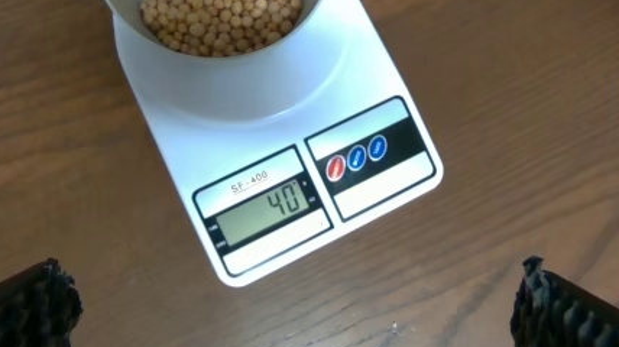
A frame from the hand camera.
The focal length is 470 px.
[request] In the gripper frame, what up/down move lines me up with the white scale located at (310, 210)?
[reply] 94 millimetres down
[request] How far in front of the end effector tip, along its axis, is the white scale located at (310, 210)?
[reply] 161 millimetres
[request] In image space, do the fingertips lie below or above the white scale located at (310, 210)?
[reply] below
